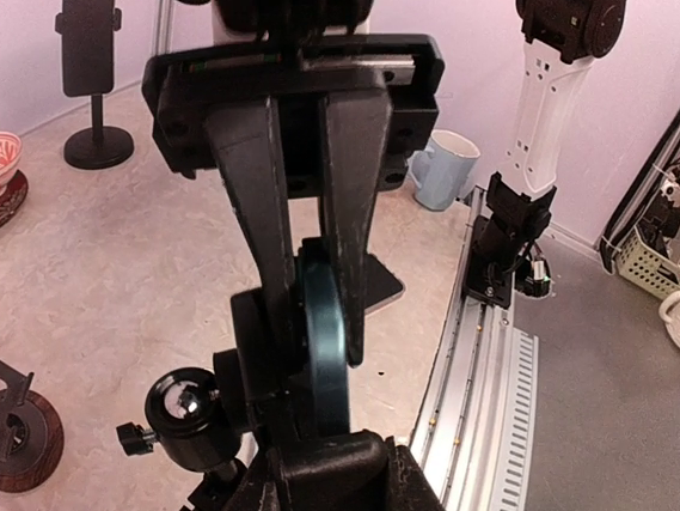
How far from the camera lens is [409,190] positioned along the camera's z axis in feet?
2.257

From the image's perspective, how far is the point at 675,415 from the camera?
1.469 feet

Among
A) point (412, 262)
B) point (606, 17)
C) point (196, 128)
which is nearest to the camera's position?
point (196, 128)

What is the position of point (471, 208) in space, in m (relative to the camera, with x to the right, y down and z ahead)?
(0.229, -0.081, 0.709)

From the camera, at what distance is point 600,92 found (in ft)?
1.933

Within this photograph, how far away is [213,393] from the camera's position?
0.121 meters

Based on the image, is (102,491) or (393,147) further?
(102,491)

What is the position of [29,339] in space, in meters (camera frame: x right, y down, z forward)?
(-0.293, 0.080, 0.319)

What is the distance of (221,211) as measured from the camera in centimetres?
52.9

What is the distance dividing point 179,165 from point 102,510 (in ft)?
0.893

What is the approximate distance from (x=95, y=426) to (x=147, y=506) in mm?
81

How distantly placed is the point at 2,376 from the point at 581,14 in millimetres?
541

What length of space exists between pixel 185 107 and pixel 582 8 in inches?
13.90

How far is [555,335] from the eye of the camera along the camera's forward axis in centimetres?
51.0

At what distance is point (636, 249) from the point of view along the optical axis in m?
0.635

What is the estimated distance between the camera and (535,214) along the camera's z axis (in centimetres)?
49.0

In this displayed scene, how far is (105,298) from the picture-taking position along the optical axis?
1.252ft

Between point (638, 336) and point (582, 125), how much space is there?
14.58 inches

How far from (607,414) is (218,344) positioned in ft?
1.528

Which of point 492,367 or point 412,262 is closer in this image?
point 492,367

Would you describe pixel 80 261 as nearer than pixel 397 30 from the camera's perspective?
Yes

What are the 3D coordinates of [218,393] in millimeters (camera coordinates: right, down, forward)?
(-37, 42, 120)

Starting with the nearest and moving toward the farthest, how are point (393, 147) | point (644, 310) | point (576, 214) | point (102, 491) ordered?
point (393, 147), point (102, 491), point (644, 310), point (576, 214)
